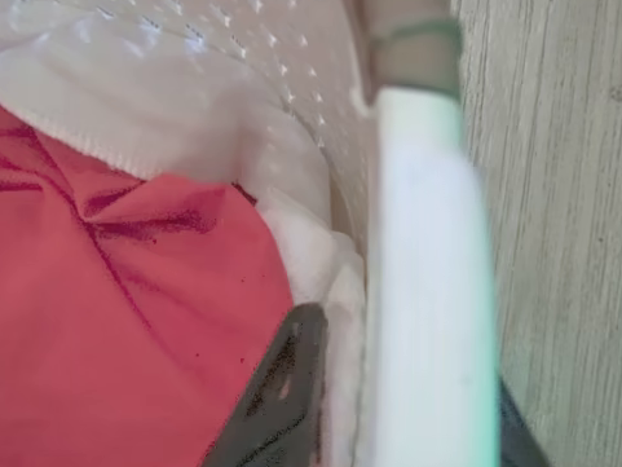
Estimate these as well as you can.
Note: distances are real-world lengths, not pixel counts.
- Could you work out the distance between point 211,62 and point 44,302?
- about 67 mm
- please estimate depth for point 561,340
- about 203 mm
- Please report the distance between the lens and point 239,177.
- about 167 mm
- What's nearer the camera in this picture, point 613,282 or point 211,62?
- point 211,62
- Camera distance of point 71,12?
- about 154 mm
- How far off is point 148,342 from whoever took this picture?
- about 150 mm
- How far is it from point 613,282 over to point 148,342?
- about 143 mm
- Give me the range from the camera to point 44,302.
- about 150 mm
